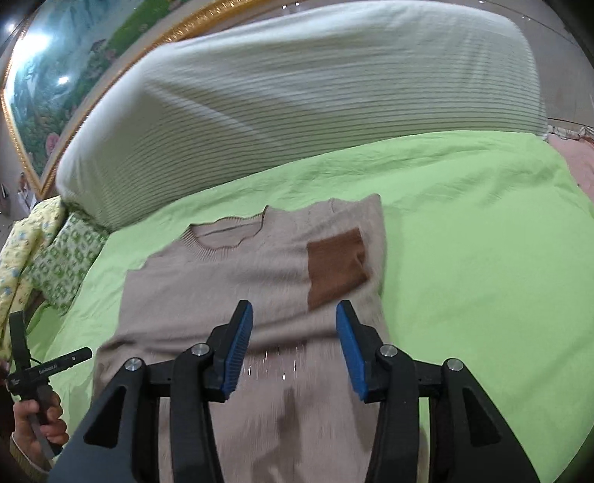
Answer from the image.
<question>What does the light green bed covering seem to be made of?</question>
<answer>Fabric</answer>
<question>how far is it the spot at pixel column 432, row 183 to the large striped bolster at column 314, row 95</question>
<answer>around 238 millimetres</answer>
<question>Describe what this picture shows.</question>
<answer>A greyish-brown long-sleeved top with a brown pocket lies partly folded on a bed with a light green sheet, with black gripper jaws in front and a hand holding a black device at the left.</answer>
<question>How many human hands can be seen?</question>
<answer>There is one human hand in view.</answer>
